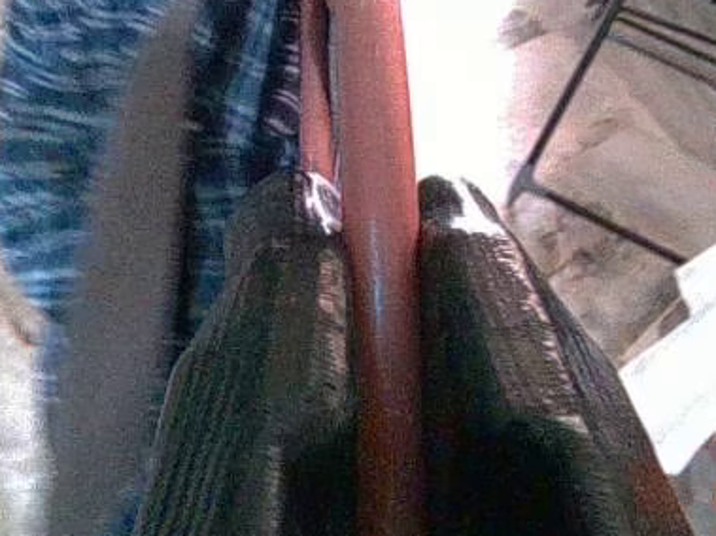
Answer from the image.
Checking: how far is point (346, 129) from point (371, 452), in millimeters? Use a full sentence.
The distance of point (346, 129) from point (371, 452) is about 33 mm.
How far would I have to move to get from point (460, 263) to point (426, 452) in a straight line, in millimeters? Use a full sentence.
A straight line from point (460, 263) to point (426, 452) would be 17 mm long.
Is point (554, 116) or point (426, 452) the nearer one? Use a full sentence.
For point (554, 116) versus point (426, 452), closer to the camera is point (426, 452).
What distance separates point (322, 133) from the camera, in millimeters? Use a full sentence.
Point (322, 133) appears at a camera distance of 93 mm.
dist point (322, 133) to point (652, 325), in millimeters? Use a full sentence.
A string stretched from point (322, 133) to point (652, 325) would measure 1091 mm.
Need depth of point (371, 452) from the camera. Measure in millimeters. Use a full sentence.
Point (371, 452) sits 69 mm from the camera.
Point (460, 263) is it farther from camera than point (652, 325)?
No.
